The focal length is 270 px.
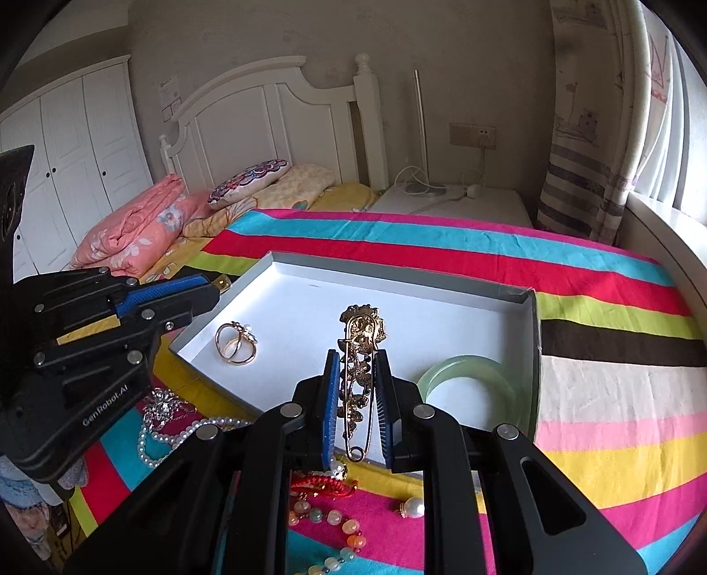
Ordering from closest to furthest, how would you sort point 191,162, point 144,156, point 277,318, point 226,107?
point 277,318, point 226,107, point 191,162, point 144,156

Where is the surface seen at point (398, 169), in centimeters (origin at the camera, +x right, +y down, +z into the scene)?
(17.4, -49.8, 102.0)

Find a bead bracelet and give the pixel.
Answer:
(353, 526)

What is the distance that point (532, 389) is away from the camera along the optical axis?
14.2 cm

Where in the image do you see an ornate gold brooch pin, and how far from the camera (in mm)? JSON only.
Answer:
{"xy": [360, 345], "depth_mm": 120}

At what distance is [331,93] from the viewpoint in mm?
872

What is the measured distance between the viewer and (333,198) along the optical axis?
38.57 inches

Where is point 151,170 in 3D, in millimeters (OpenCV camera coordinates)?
(-1672, -999, 1598)

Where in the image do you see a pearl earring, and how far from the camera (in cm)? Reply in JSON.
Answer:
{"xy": [413, 507], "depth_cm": 11.2}

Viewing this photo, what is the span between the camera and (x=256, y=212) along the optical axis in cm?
50.3

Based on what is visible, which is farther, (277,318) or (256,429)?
(277,318)

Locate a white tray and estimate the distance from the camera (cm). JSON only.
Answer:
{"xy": [309, 288], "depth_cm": 29.8}

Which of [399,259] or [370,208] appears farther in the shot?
[370,208]

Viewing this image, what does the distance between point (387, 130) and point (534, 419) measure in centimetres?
108.4

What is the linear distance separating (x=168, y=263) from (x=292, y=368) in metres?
0.904

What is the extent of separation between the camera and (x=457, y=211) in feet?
2.497

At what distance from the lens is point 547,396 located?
6.11 inches

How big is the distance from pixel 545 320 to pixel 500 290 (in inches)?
2.32

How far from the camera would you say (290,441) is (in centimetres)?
6.6

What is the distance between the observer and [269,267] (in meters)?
0.320

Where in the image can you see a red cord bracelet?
(323, 484)

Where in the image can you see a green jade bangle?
[469, 389]

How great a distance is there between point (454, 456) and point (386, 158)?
44.17 inches
